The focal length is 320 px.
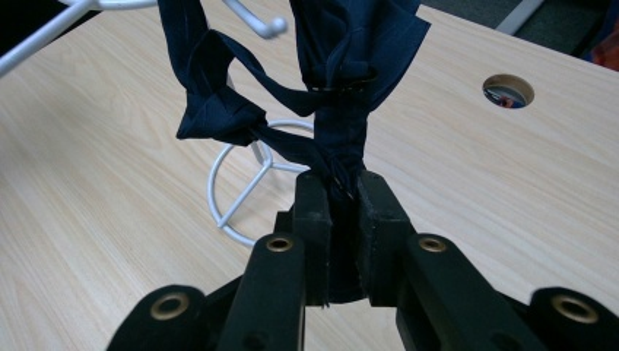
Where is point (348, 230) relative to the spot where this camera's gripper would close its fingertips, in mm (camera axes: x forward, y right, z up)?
(-15, 3, -10)

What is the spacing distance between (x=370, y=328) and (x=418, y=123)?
0.20 meters

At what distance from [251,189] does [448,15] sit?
33.1cm

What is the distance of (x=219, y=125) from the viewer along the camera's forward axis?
0.323 feet

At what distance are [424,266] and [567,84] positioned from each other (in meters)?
0.38

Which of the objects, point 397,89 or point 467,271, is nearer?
point 467,271

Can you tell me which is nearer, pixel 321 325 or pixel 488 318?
pixel 488 318

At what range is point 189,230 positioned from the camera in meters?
0.29

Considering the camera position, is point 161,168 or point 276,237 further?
point 161,168

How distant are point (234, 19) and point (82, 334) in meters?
0.40

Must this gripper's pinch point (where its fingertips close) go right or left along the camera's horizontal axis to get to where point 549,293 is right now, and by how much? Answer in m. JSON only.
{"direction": "right", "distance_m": 0.036}

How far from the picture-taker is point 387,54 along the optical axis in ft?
0.29

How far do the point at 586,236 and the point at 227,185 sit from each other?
0.31 metres

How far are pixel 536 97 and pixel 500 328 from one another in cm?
35.5

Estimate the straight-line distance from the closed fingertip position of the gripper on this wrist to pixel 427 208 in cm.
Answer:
19.0

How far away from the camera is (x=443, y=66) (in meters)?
0.35

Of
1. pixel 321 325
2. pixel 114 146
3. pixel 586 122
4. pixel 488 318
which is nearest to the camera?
pixel 488 318

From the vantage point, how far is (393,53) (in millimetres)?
90

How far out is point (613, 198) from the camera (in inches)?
10.40

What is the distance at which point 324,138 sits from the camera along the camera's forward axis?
99 millimetres

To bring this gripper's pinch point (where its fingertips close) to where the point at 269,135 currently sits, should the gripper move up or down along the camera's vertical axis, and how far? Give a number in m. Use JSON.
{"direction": "up", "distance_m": 0.019}

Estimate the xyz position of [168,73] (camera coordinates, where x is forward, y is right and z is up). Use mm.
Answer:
(397, -176, 127)

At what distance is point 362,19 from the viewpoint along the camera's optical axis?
3.38 inches

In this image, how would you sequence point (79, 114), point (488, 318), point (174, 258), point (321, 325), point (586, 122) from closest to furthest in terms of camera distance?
point (488, 318), point (321, 325), point (174, 258), point (586, 122), point (79, 114)

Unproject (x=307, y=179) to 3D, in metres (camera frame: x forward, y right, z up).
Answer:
(0.099, -0.001, -0.001)

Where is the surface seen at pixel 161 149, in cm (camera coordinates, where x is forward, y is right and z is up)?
(33.8, -15.8, 2.7)

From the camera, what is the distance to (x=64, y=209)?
1.033 feet
